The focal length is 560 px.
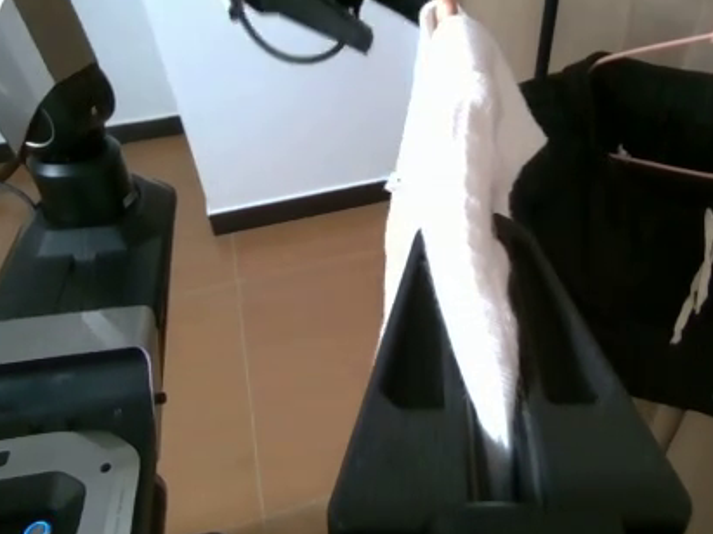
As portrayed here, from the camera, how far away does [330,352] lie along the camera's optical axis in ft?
5.230

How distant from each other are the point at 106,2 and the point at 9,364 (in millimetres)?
2024

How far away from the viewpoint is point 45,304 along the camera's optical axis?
547 mm

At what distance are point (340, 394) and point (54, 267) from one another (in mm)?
996

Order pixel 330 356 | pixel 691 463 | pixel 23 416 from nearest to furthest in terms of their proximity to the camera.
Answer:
pixel 23 416 < pixel 691 463 < pixel 330 356

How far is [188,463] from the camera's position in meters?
1.379

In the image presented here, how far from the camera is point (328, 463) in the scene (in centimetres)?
133.9

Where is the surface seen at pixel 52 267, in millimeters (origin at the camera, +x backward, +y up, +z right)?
(-584, -1, -295)

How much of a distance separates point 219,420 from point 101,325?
0.999m

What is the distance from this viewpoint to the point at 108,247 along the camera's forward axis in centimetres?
60.2

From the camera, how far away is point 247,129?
1.843 meters

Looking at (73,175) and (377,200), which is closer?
(73,175)

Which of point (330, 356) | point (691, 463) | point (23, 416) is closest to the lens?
point (23, 416)

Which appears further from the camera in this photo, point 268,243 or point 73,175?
point 268,243

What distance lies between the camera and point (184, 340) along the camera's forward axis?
5.501 feet

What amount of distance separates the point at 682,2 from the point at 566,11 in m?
0.229

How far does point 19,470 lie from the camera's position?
433 mm

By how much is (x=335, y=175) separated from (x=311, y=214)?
0.169 meters

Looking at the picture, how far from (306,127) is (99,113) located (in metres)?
1.371

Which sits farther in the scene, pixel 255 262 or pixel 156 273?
pixel 255 262

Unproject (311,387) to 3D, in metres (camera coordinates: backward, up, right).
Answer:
(-1.513, -0.321, -0.113)

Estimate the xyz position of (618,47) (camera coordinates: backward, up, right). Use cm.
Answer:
(-74.7, 31.6, 37.6)

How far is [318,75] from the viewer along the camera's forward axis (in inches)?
69.90
